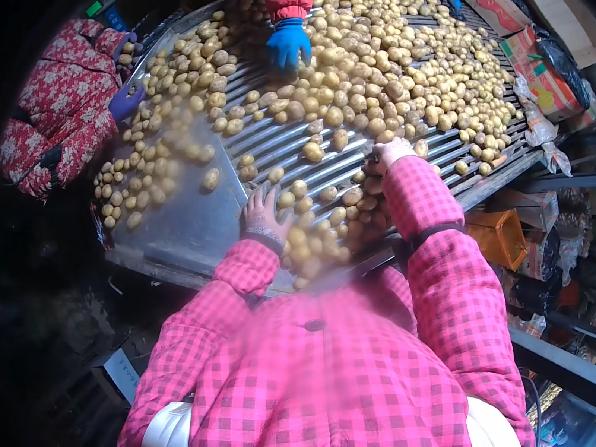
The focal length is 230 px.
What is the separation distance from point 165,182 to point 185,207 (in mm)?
102

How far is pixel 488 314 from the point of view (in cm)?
16.7

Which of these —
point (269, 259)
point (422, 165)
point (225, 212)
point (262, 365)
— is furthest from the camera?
point (225, 212)

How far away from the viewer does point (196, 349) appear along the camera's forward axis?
0.799ft

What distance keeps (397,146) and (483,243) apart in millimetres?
1111

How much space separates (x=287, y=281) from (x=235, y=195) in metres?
0.23

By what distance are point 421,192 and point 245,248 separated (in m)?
0.31

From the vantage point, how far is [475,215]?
124.5cm

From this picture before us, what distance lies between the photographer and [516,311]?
43.59 inches

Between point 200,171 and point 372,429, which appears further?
point 200,171

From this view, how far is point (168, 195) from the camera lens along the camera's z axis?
54.0 cm

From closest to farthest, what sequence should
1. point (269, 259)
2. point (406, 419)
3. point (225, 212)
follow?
point (406, 419)
point (269, 259)
point (225, 212)

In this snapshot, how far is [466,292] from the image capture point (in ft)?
0.66

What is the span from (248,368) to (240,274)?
0.800ft

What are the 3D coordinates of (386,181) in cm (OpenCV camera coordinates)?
(15.2, -7.7, 37.7)

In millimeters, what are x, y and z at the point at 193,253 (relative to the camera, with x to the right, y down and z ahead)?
(-251, 65, 505)

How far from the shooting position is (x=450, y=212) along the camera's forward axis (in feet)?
0.91

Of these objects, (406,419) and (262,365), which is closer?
(406,419)

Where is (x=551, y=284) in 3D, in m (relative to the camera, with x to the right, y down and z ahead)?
(1.770, 0.370, 0.811)

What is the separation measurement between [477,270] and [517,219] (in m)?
1.04

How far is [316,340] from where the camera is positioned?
180 mm

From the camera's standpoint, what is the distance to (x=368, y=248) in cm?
50.7

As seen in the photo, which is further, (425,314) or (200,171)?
(200,171)
